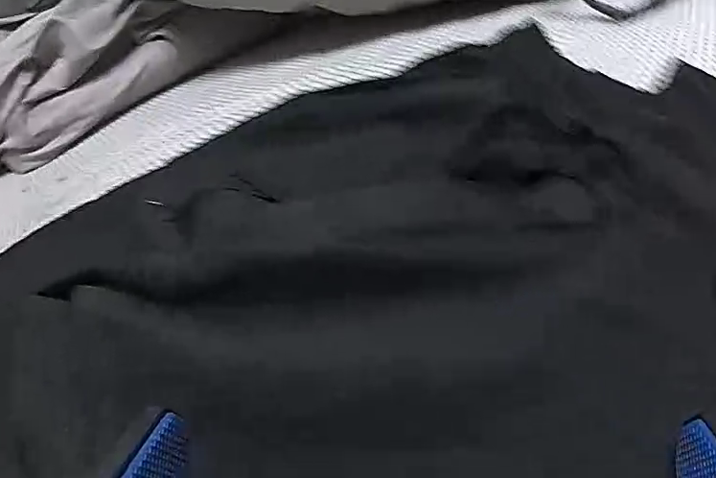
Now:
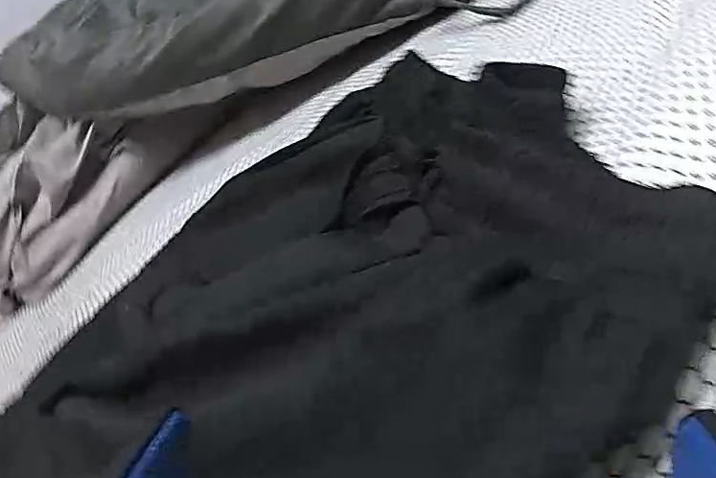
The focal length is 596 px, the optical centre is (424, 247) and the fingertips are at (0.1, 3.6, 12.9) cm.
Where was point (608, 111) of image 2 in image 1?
out of view
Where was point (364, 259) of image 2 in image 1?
[506, 219]
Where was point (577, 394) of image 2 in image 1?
out of view
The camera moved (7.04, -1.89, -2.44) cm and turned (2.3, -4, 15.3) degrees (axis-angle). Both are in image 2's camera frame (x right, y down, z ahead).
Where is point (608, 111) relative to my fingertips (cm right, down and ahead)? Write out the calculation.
Match in image 1: out of view, so can't triangulate
Depth ≈ 26.9 cm
Right of the camera ≈ 8.8 cm
Down from the camera ≈ -6.4 cm
From the fingertips = (right, down, depth) − fingertips = (8.8, -6.4, 26.9) − (0.1, 3.6, 12.9) = (8.7, -10.0, 14.0) cm
Would the fingertips close on that exact spot? no
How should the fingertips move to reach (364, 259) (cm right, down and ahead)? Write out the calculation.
Match in image 1: (506, 219)
Lens distortion: small
Without the rotation = (506, 219) rotated by (-2.3, 4, -15.3) degrees = (541, 216)
Shift in x = 541 − 364 = 177 px
Pixels from centre = 541 − 424 = 117 px
Depth = (focal length × move right − pixels from centre × move ahead) / shift = (596 × 7.04 − 117 × (-2.44)) / 177 = (4195.84 − (-285.48)) / 177 = 4481.32 / 177 = 25.3 cm
Right of the camera = (x − centre x) × depth / focal length = (364 − 424) × 25.3 / 596 = -2.5 cm
Down from the camera = (y − centre y) × depth / focal length = (259 − 247) × 25.3 / 596 = 0.5 cm
From the fingertips = (right, down, depth) − fingertips = (-2.5, 0.5, 25.3) − (0.1, 3.6, 12.9) = (-2.6, -3.1, 12.4) cm
Would the fingertips close on that exact spot? no
